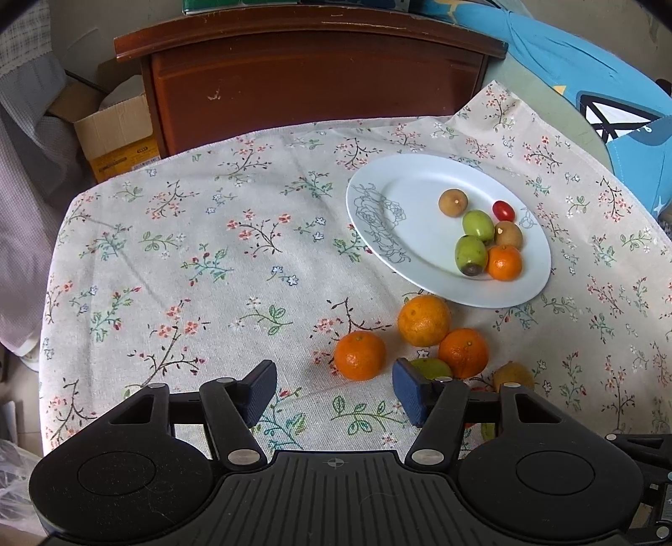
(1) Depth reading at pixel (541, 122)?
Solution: 298 millimetres.
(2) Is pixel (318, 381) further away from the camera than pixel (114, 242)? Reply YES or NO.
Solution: NO.
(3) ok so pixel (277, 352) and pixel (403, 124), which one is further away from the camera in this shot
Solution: Pixel (403, 124).
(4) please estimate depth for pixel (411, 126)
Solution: 389 millimetres.
